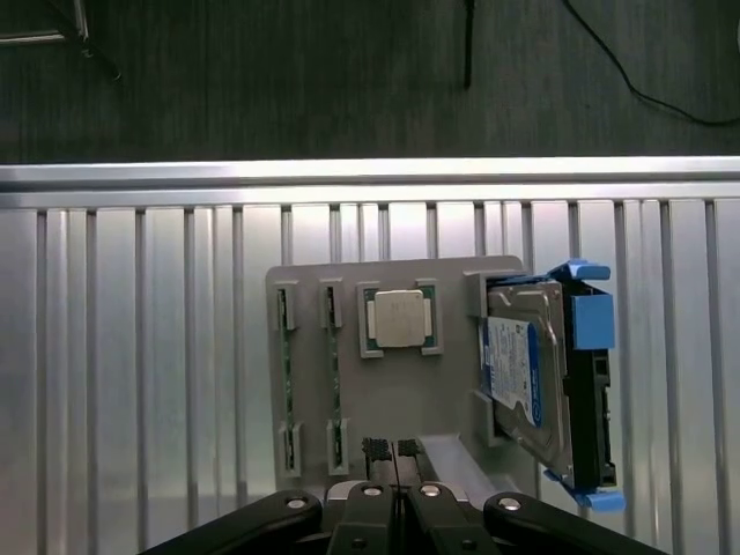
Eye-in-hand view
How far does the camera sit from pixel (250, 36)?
About 1229 millimeters.

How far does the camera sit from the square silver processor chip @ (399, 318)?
About 352 millimeters.

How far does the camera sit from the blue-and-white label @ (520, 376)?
About 276 millimeters.

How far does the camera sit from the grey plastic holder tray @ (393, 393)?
About 363 millimeters.

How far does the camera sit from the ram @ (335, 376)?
About 358 millimeters.

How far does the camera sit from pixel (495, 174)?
About 380 millimeters.

